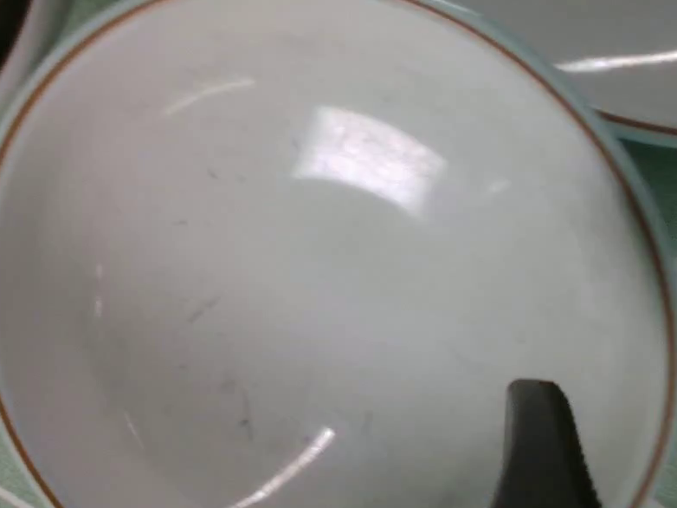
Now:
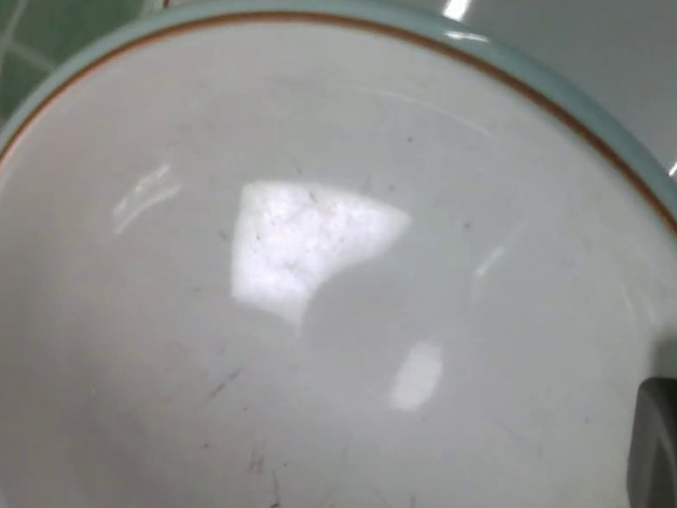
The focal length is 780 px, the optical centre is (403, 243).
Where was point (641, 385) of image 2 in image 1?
moved
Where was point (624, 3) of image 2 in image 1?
out of view
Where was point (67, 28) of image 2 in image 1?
out of view
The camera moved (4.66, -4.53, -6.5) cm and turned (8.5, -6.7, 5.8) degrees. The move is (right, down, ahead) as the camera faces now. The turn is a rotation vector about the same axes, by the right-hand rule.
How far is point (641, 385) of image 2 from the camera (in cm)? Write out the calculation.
Match in image 1: it moved, so can't triangulate
Depth by eye: about 11.4 cm
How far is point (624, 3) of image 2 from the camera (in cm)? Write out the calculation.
Match in image 1: out of view, so can't triangulate
Depth by eye: about 19.7 cm
